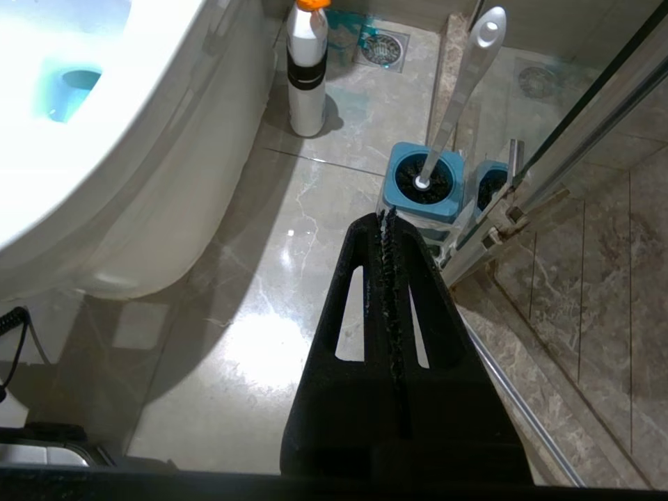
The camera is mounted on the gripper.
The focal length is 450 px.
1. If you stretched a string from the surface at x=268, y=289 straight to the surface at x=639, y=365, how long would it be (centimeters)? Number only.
58.7
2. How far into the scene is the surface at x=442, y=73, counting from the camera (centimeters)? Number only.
83.7
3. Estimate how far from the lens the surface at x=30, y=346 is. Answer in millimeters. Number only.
668
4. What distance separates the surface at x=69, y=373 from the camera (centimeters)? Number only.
65.6
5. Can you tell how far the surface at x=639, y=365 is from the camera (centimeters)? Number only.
67.9
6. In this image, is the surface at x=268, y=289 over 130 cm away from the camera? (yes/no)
no
